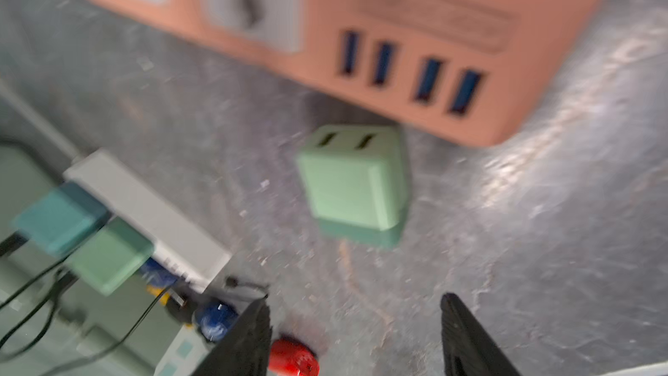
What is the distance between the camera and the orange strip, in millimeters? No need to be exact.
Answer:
66
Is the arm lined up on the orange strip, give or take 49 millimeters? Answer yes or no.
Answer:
no
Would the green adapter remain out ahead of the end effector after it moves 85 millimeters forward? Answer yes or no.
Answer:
no
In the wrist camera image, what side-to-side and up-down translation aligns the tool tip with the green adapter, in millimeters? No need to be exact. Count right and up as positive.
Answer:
+0, +29
